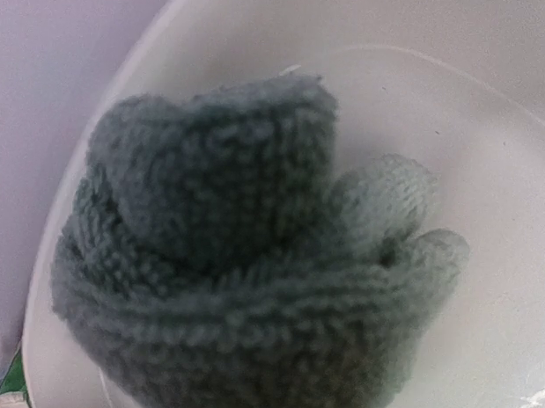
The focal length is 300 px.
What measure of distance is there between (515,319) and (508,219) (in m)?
0.040

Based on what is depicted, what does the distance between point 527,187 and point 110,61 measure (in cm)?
30.5

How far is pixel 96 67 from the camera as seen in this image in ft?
0.725

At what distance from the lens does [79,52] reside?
20.3 cm

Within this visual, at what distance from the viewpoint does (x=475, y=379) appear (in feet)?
0.294

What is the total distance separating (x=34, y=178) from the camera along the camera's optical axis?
0.263 metres

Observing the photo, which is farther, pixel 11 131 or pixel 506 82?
pixel 11 131

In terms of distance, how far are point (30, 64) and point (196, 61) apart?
6.82 inches

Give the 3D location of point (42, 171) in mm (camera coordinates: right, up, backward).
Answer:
(-254, 35, -266)

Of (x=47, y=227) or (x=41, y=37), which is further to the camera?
(x=47, y=227)

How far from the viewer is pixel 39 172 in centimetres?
26.4

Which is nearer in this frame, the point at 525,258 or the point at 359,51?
the point at 525,258

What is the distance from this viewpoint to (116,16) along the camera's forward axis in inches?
7.64

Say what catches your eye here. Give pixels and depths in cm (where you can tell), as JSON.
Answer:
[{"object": "white basin", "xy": [484, 105], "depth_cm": 9.9}, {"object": "sage-green towel", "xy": [246, 254]}]

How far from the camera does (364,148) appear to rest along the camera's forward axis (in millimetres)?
123

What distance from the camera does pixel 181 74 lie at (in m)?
0.188

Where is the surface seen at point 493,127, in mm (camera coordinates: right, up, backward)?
(90, 31, -97)

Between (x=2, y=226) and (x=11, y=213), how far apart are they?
24 mm
